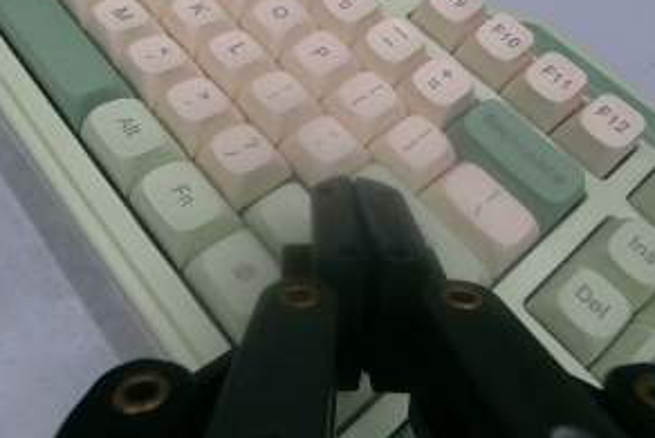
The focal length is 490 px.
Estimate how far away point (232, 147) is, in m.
0.117
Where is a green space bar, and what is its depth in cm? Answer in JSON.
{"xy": [72, 70], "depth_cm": 12.4}
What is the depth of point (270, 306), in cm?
7.2
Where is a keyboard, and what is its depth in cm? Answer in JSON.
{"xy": [207, 70], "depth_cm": 13.4}
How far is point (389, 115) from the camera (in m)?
0.129
